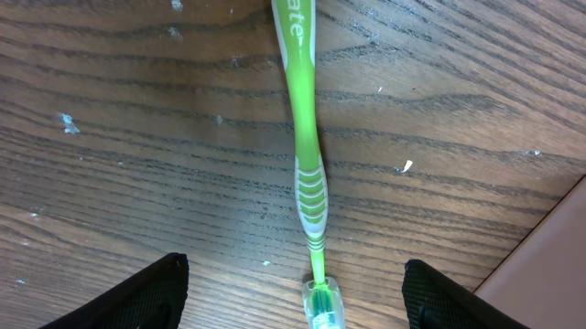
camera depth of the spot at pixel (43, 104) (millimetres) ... 113
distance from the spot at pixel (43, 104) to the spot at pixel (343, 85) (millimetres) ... 115
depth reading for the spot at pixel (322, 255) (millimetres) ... 145
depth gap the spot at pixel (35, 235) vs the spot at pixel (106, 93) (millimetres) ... 30
